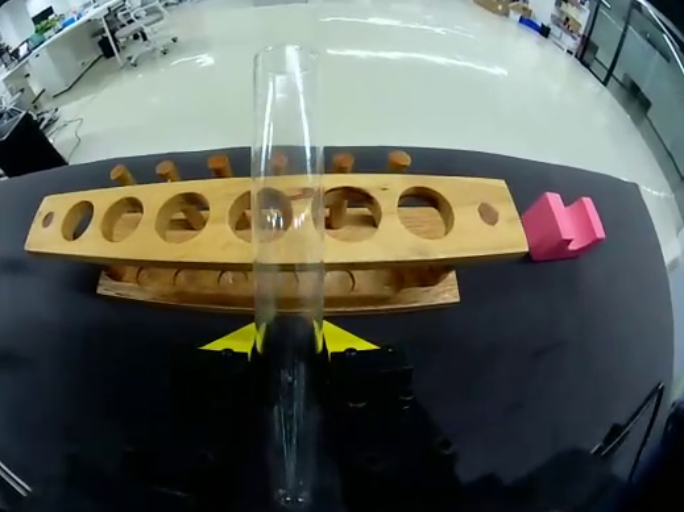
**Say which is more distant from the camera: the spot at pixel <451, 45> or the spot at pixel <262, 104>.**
spot at pixel <451, 45>

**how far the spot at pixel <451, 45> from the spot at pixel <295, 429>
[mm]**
3082

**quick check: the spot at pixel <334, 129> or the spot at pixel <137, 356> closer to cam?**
spot at pixel <137, 356>

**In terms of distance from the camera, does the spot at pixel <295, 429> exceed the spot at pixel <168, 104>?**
no

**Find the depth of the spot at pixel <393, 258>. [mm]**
89

